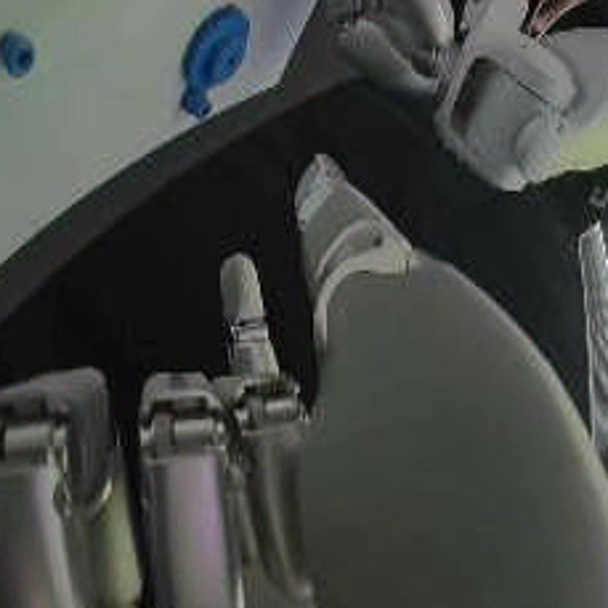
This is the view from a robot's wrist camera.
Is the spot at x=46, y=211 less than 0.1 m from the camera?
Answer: No.
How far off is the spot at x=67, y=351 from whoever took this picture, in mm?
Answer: 283 mm.
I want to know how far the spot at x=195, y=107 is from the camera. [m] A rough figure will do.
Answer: 0.27 m.
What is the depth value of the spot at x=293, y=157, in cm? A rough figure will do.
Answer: 52 cm.
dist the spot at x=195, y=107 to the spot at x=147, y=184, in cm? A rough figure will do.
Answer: 11 cm.
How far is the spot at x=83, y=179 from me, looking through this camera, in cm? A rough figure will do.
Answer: 23 cm.
